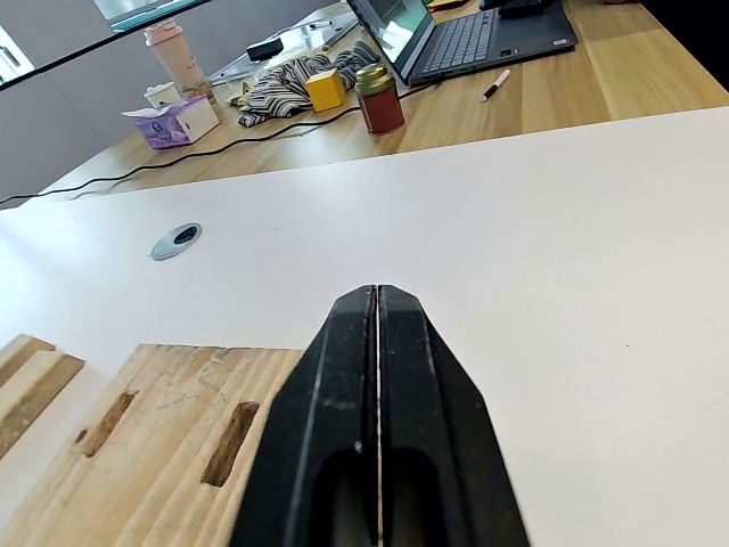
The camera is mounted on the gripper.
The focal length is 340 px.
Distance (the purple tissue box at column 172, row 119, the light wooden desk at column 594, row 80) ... 0.708 meters
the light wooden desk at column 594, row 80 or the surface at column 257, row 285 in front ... the surface at column 257, row 285
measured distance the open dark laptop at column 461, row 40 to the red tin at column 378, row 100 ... 0.308 meters
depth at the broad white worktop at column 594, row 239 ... 0.224 meters
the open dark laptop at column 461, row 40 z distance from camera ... 0.617 meters
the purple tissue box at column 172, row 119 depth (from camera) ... 0.675 meters
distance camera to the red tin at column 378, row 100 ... 0.440 meters
